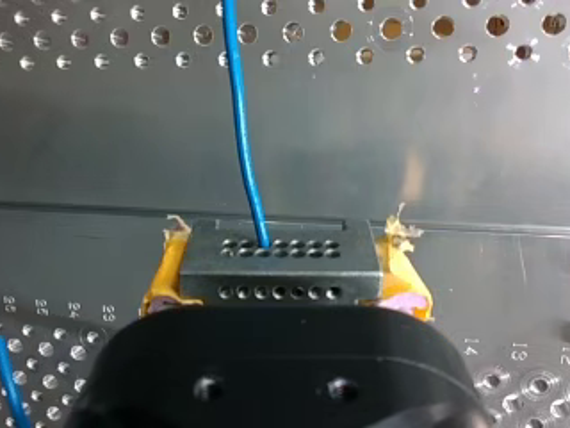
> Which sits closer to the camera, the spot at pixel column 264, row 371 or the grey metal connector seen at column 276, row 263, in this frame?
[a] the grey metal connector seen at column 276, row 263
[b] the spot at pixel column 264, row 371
b
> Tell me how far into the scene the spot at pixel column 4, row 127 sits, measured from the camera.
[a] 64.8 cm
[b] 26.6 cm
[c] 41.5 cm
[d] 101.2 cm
b
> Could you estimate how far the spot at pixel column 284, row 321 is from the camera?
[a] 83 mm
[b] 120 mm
a
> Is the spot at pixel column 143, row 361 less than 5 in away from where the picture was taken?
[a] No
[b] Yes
b
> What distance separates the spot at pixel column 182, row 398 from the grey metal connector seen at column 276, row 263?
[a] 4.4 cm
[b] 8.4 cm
a
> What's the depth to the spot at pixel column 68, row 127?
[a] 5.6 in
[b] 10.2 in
b
